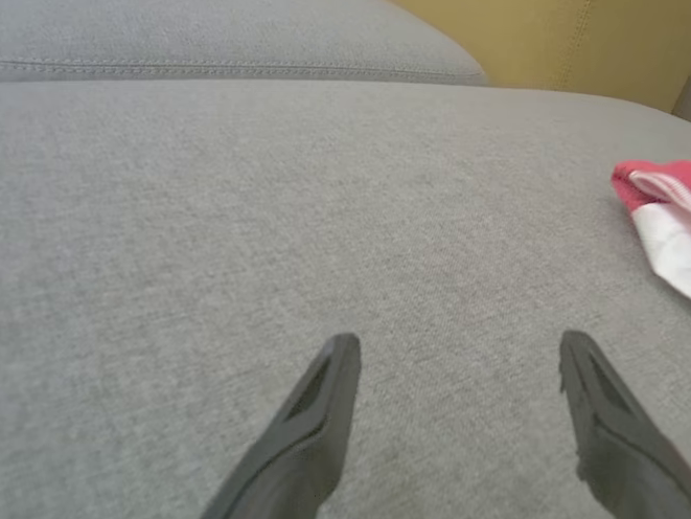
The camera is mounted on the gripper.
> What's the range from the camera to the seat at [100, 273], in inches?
6.0 inches.
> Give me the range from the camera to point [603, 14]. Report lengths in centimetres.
58.4 centimetres.
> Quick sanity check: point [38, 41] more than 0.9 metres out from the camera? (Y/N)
N.
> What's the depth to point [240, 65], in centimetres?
49.9 centimetres.
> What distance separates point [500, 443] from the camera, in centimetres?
12.1 centimetres.
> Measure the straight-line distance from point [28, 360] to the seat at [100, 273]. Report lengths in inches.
1.3 inches.
